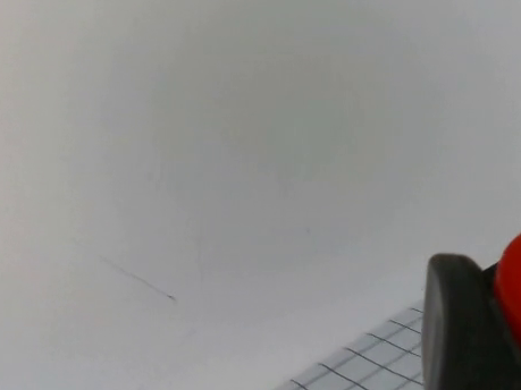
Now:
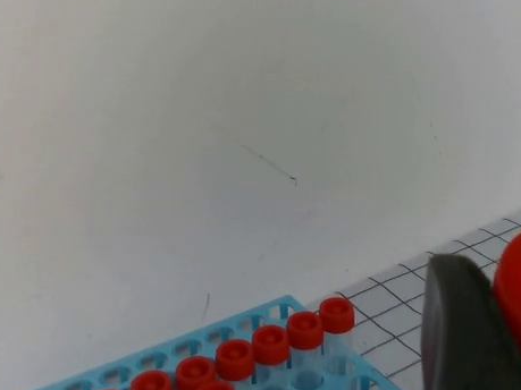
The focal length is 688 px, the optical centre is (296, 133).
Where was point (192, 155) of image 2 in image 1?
[55, 280]
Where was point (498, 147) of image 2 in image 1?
[373, 249]
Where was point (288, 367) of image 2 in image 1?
out of view
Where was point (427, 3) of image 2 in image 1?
[292, 114]
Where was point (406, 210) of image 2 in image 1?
[287, 319]
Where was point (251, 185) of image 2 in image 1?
[121, 306]
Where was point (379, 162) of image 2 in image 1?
[256, 272]
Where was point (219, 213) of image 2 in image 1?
[87, 340]
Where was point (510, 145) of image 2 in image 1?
[384, 246]
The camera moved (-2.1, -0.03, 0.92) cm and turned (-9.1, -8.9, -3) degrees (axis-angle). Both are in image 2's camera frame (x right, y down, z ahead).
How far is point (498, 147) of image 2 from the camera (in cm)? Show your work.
In image 1: (373, 249)
Lens distortion: small
With the camera's turn undone = (373, 249) rotated by (9.1, 8.9, 3) degrees = (479, 147)
Shift in x = 479 − 498 = -19 px
Pixels from centre = 479 − 296 = 183 px
Depth = (focal length × move right − pixels from centre × move ahead) / shift = (688 × (-2.1) − 183 × 0.92) / (-19) = (-1444.8 − 168.36) / (-19) = -1613.16 / (-19) = 84.9 cm
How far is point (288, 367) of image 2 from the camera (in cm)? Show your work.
In image 1: out of view, so can't triangulate
Depth by eye ≈ 53.2 cm
